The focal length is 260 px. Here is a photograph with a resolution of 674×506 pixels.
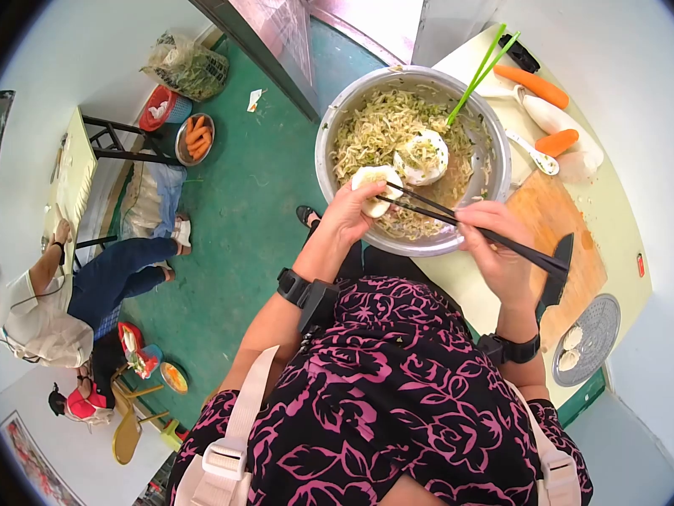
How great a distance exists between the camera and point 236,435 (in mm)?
158

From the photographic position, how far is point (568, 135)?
0.295m

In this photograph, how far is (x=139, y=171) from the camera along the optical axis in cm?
110.2

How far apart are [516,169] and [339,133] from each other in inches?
14.67

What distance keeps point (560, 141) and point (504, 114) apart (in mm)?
137

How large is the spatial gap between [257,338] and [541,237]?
56.3 cm

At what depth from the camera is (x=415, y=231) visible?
0.451m

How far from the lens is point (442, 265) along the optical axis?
1.593 ft

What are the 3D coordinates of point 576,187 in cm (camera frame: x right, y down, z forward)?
(56.3, -16.0, 40.0)

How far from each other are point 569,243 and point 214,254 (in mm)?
1521

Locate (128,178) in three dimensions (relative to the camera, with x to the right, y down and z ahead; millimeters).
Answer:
(-1373, -484, 1234)

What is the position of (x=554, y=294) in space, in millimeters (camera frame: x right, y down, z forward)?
(489, 95, 428)

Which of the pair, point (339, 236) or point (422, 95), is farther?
point (422, 95)

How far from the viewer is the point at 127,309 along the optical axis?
153.1cm

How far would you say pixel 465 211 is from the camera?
0.729 ft

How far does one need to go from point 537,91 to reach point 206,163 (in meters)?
1.487

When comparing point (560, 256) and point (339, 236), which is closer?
point (339, 236)

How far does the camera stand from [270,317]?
327 millimetres

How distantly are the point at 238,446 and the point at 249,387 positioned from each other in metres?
0.080

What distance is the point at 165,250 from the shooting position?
46.67 inches

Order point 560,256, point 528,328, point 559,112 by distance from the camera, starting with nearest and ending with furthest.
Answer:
point 528,328 < point 559,112 < point 560,256

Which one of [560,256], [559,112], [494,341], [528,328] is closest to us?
[528,328]
